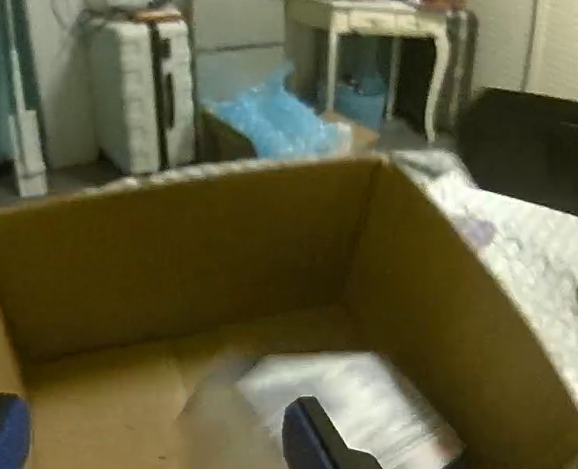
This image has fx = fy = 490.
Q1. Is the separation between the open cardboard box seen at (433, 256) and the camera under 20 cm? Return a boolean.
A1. False

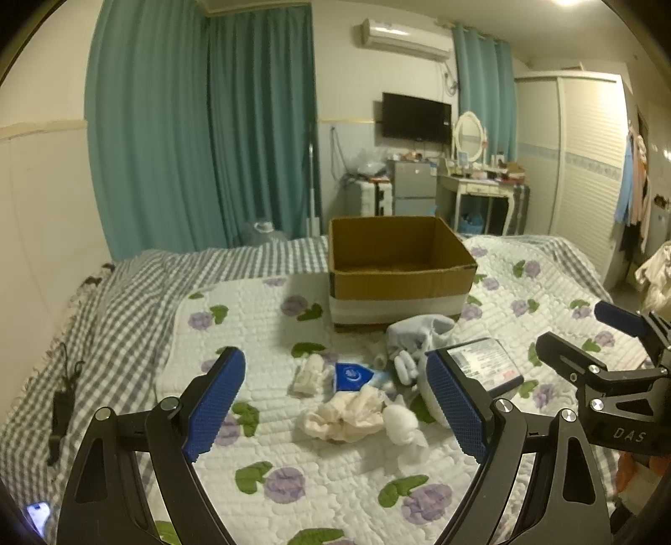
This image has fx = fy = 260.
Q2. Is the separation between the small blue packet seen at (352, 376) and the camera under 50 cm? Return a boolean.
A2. True

